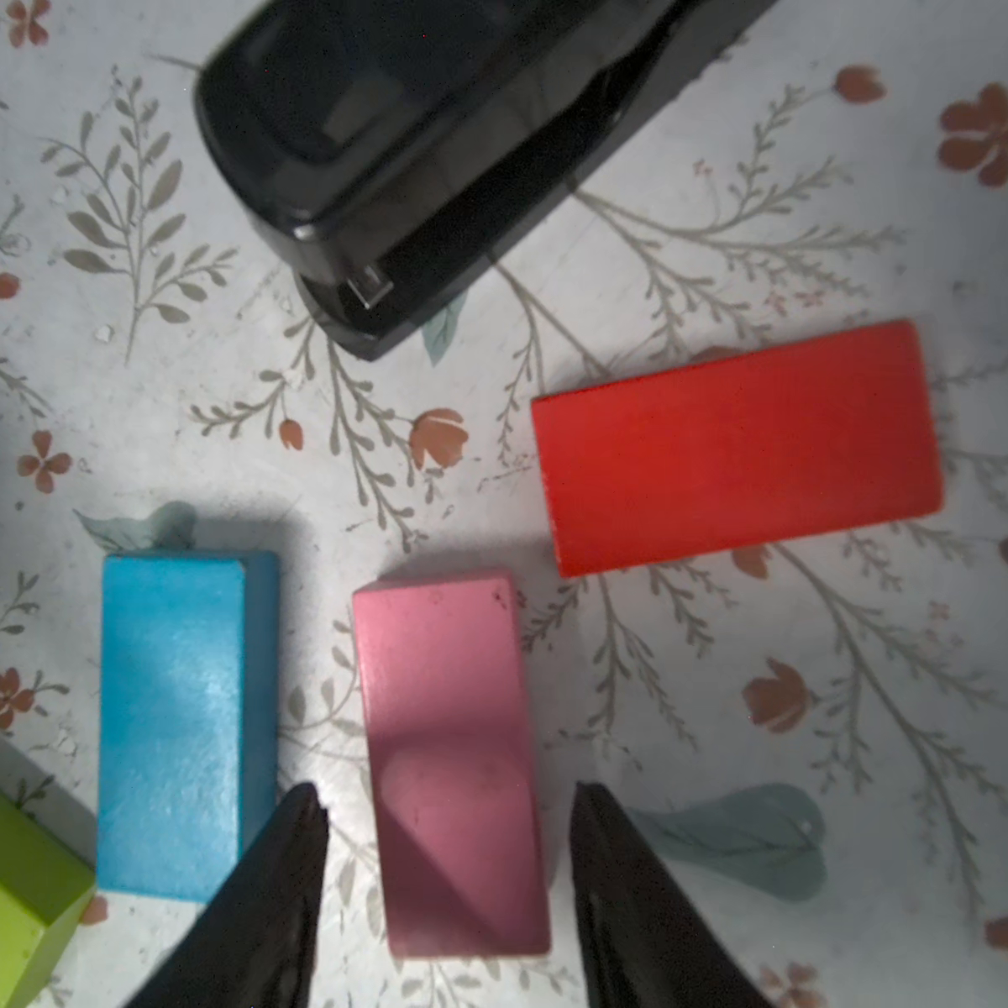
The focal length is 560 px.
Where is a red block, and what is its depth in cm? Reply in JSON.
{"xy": [734, 444], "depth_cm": 9.1}
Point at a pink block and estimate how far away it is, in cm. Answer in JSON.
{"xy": [454, 760], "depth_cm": 9.8}
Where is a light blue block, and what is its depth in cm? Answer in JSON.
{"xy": [187, 725], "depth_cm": 10.4}
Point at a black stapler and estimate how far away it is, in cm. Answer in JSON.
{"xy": [430, 148], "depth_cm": 7.0}
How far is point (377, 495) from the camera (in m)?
0.114
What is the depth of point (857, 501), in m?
0.088
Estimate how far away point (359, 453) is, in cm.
11.5
